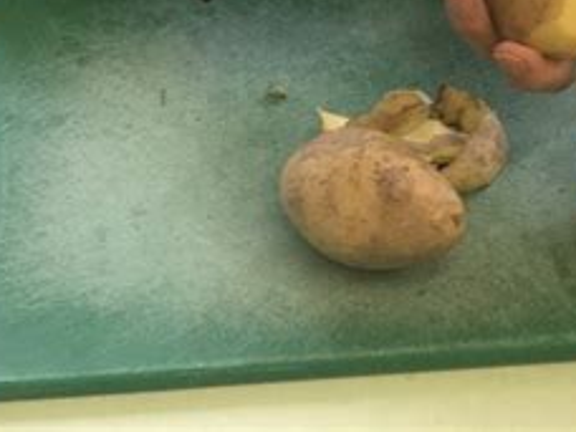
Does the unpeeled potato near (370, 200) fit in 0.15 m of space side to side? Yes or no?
yes
